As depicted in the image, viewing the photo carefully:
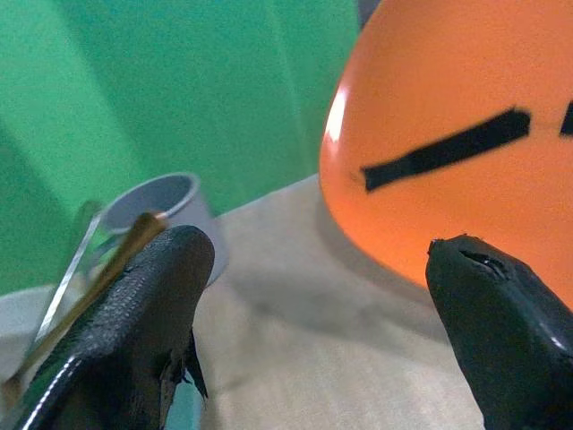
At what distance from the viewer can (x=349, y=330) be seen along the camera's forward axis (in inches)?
9.08

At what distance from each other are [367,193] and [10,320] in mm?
241

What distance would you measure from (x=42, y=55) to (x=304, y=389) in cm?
31.8

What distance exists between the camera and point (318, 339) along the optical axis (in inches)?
9.11

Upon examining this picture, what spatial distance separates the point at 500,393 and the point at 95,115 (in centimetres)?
35.0

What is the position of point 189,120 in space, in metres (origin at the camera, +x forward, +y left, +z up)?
(0.347, 0.095, 0.092)

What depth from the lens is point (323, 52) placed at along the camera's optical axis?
14.31 inches

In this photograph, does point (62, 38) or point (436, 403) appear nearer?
point (436, 403)

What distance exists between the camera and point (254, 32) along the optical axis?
333mm

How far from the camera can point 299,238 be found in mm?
324

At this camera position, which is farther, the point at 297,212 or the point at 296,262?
the point at 297,212

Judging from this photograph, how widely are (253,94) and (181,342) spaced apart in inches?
12.45

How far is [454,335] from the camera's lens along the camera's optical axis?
0.086 m

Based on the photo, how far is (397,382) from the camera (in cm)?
19.6

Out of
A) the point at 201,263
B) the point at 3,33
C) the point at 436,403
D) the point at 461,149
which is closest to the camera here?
the point at 201,263

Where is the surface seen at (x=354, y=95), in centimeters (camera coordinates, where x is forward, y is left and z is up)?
(25.8, -4.7, 8.7)

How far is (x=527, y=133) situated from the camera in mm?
185

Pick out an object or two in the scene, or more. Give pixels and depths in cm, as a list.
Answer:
- orange plate (466, 144): 20.7 cm
